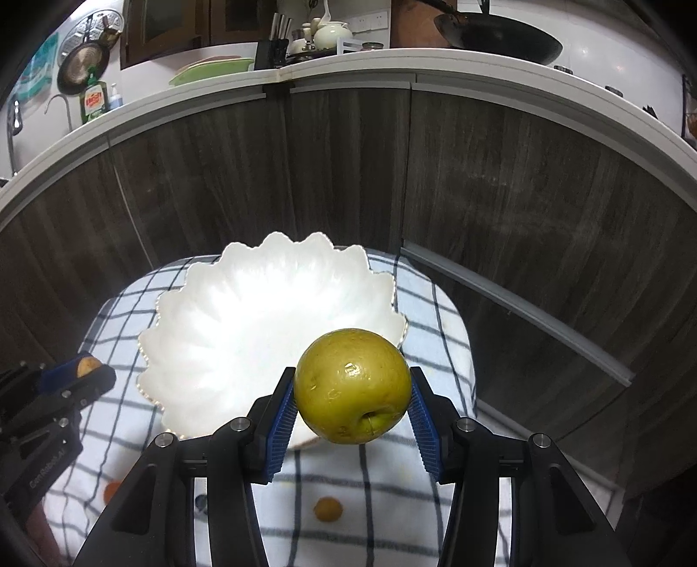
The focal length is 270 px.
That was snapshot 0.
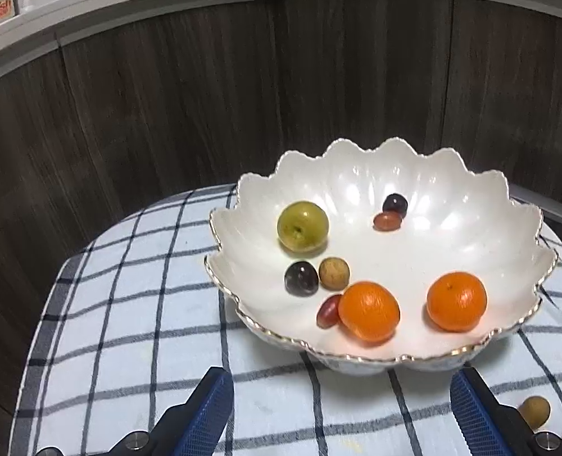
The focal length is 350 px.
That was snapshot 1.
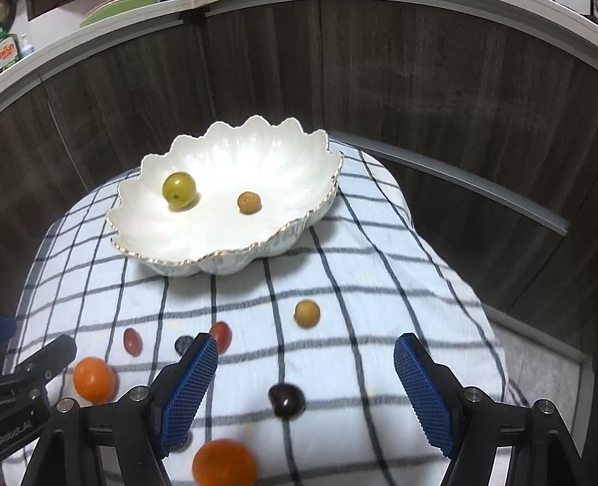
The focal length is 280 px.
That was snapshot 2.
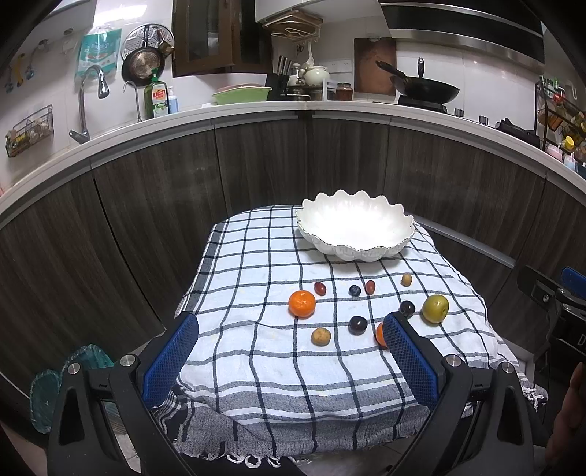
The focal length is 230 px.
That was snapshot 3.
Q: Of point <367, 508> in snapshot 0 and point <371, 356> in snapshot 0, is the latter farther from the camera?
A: Nope
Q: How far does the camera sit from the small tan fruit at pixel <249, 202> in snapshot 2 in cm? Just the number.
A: 32.6
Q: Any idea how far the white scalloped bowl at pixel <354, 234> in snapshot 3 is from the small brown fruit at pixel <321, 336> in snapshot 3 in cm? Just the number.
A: 31.6
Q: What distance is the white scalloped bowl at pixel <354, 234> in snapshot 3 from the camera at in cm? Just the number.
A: 54.6
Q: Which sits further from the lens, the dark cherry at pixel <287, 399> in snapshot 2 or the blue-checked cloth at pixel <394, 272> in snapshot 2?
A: blue-checked cloth
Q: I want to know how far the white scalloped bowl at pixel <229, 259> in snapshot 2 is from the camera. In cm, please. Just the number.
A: 22.5
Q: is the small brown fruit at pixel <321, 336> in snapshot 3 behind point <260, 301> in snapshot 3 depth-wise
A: Nope
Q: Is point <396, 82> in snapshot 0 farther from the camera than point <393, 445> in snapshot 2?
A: Yep
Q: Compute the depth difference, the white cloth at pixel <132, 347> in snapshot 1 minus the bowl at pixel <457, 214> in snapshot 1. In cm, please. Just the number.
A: -5.6
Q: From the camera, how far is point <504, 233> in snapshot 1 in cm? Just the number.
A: 27.0
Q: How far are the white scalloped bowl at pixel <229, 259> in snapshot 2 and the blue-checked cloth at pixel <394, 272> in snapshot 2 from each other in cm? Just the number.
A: 15.3
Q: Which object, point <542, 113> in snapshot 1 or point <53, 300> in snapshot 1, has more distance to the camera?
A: point <542, 113> in snapshot 1
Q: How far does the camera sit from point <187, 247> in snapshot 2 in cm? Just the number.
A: 30.7
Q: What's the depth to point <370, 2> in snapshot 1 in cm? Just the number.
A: 50.2
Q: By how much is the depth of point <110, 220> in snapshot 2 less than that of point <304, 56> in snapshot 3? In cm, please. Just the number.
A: 81.5
